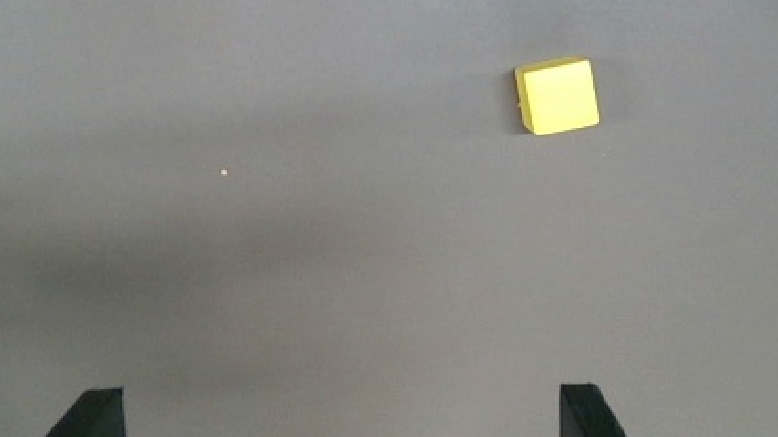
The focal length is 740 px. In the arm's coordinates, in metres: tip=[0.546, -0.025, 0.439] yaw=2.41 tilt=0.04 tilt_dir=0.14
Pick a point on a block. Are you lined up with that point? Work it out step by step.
Block: pixel (559, 100)
Going straight down, the gripper lands at: (385, 127)
Offset right in the image ≈ 0.130 m
Offset up in the image ≈ 0.026 m
Image right, in the arm's axes = (cos(yaw), sin(yaw)) = (cos(2.41), sin(2.41)) = (-0.744, 0.668)
Image up, in the arm's axes = (-sin(yaw), cos(yaw)) = (-0.668, -0.744)
Move = offset right * image right + offset up * image up = 0.130 * (-0.744, 0.668) + 0.026 * (-0.668, -0.744) = (-0.114, 0.067) m
New position = tip + move = (0.546, -0.025) + (-0.114, 0.067) = (0.432, 0.042) m
Length of the move = sqrt((-0.114)^2 + 0.067^2) = 0.132 m
Lined up (within 0.02 m)? 0.132 >= 0.02, so no
